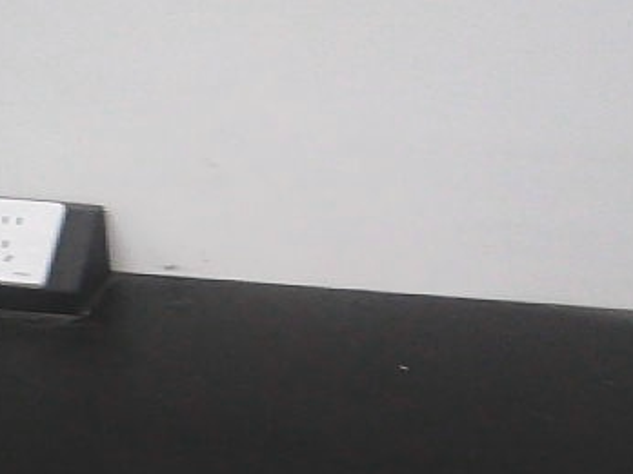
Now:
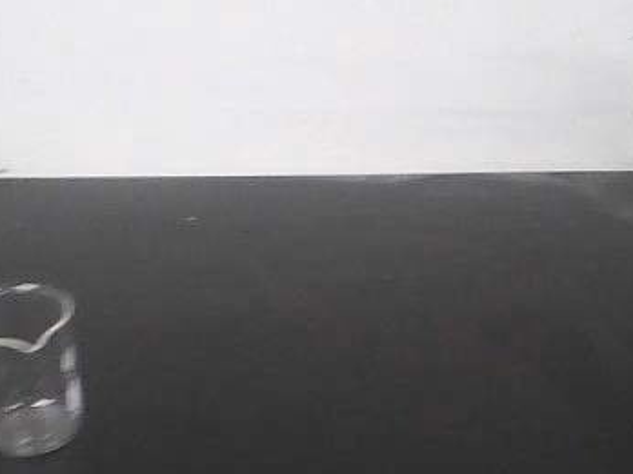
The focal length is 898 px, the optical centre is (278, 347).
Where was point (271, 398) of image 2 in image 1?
out of view
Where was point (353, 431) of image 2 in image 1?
out of view
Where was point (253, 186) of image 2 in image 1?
[488, 316]
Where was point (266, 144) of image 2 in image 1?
[510, 260]
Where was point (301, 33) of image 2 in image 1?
[581, 123]
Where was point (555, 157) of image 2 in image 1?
out of view
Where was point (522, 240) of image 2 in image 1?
out of view
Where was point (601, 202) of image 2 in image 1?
out of view
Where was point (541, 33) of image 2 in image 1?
out of view
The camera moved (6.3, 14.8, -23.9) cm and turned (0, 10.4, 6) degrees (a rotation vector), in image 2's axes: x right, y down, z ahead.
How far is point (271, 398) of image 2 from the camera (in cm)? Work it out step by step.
In image 1: out of view, so can't triangulate
Depth by eye ≈ 67.0 cm
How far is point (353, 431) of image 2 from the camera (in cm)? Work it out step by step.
In image 1: out of view, so can't triangulate
Depth by eye ≈ 63.6 cm
